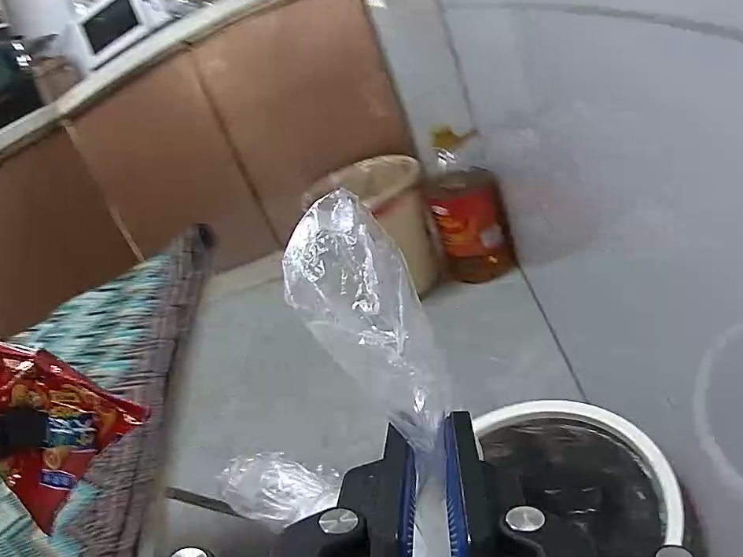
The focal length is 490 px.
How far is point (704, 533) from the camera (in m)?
0.34
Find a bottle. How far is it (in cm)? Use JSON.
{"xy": [463, 195], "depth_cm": 98.1}
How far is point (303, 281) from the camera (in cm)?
13.2
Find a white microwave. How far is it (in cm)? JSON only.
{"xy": [122, 17], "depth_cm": 127.8}
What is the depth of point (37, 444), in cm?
14.7
